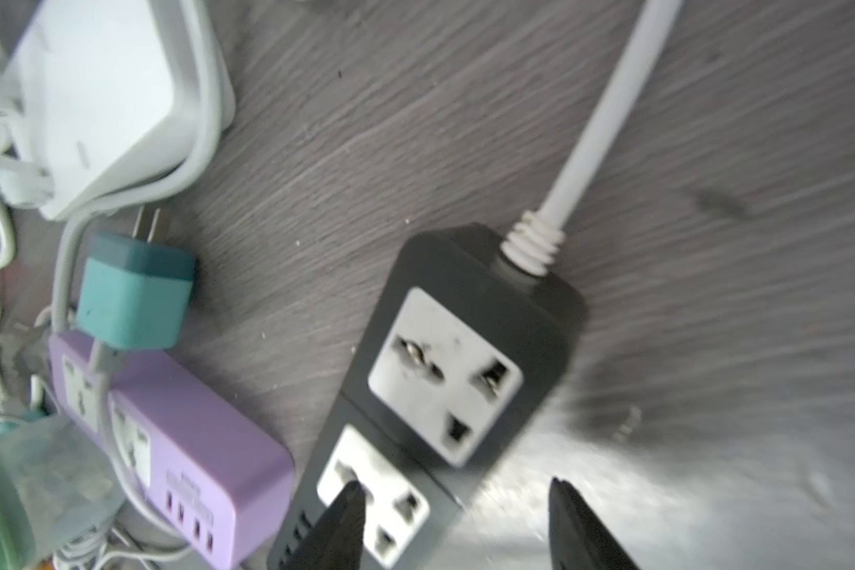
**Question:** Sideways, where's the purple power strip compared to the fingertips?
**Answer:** Left by 11.1 cm

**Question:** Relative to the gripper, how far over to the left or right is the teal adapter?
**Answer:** Left by 14.2 cm

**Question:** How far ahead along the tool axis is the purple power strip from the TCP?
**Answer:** About 4.3 cm

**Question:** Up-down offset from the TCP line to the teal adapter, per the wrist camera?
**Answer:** Up by 3.0 cm

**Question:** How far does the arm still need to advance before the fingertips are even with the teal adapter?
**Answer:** About 7.6 cm

